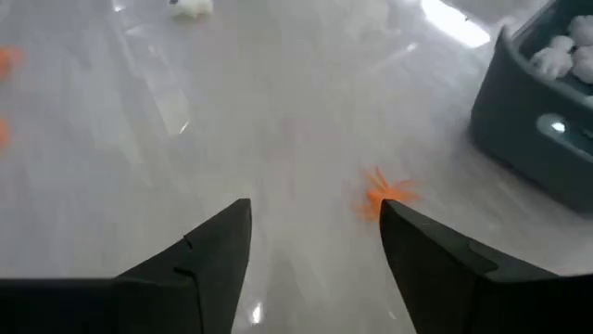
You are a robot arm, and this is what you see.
For alignment with the spiky orange plastic spider near (x=382, y=191), the direction of travel is right.
The along-axis distance from the fingertips to the spiky orange plastic spider near (x=382, y=191) works out to 5 cm.
